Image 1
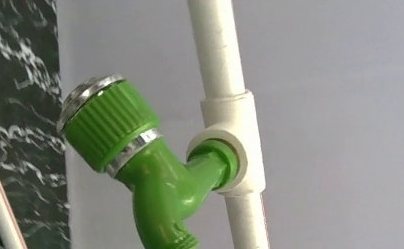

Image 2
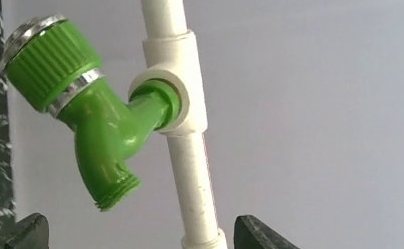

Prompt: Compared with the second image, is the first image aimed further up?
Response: yes

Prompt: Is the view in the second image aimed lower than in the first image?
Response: yes

